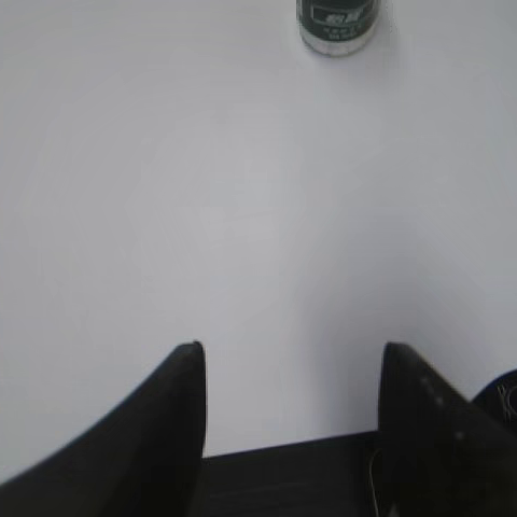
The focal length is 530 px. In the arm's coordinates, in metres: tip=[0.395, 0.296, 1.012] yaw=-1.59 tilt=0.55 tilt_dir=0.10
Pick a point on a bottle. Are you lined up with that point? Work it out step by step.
Bottle: at (335, 27)
Where the gripper would land: (309, 353)
Offset right in the image ≈ 0.019 m
Offset up in the image ≈ 0.214 m
Image right, in the arm's axes = (cos(yaw), sin(yaw)) = (cos(-1.59), sin(-1.59)) = (-0.019, -1.000)
Image up, in the arm's axes = (-sin(yaw), cos(yaw)) = (1.000, -0.019)
Move = offset right * image right + offset up * image up = 0.019 * (-0.019, -1.000) + 0.214 * (1.000, -0.019) = (0.214, -0.023) m
New position = tip + move = (0.395, 0.296) + (0.214, -0.023) = (0.609, 0.273) m
Length of the move = sqrt(0.214^2 + (-0.023)^2) = 0.215 m
Lined up (within 0.02 m)? 0.215 >= 0.02, so no
